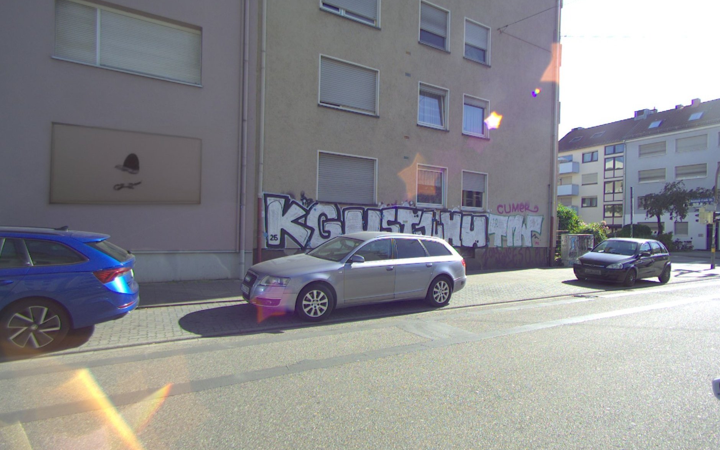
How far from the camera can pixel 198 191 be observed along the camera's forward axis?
9.57 metres

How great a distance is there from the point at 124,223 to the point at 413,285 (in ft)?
22.1

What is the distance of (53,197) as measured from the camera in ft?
26.7

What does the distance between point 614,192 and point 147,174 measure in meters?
49.5

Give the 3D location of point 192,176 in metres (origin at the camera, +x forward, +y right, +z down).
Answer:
(9.74, -4.28, -1.20)

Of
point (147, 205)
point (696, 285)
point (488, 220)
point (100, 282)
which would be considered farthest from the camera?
point (488, 220)

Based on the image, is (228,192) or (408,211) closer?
(228,192)

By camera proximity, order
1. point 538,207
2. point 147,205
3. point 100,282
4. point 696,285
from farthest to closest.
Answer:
point 538,207, point 696,285, point 147,205, point 100,282

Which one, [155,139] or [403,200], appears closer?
[155,139]

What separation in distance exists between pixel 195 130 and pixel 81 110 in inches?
90.1

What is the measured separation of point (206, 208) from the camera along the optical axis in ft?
31.7

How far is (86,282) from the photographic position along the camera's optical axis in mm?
4905

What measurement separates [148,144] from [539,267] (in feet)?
45.7

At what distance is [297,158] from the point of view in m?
10.9

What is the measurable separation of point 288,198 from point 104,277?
602 cm

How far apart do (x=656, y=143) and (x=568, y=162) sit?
30.3ft

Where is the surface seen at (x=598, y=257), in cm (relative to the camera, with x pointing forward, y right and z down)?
(1185, 753, 100)

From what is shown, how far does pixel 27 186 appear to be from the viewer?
797cm

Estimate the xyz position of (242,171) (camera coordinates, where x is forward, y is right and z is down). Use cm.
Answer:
(1000, -309, -136)

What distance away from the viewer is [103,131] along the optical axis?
878cm

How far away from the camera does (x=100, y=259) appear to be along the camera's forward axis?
16.7 feet

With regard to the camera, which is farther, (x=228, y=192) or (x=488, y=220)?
(x=488, y=220)

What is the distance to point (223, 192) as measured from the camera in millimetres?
9839
